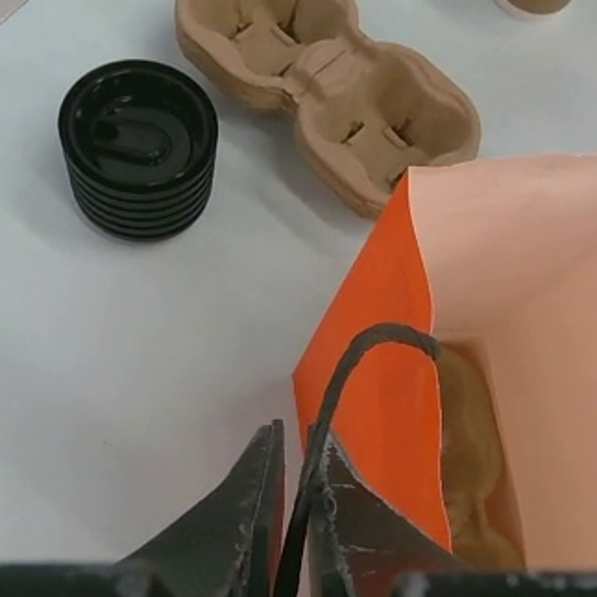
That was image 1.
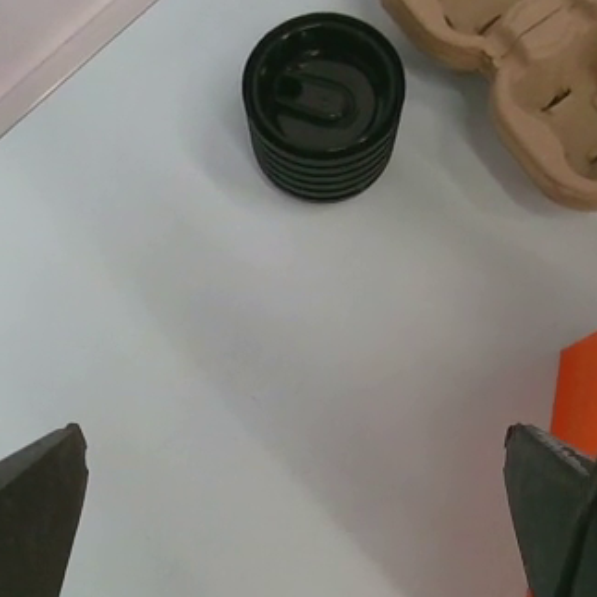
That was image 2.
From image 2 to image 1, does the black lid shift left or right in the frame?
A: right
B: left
B
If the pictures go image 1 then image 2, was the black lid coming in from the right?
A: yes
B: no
B
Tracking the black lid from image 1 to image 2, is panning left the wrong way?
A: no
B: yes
B
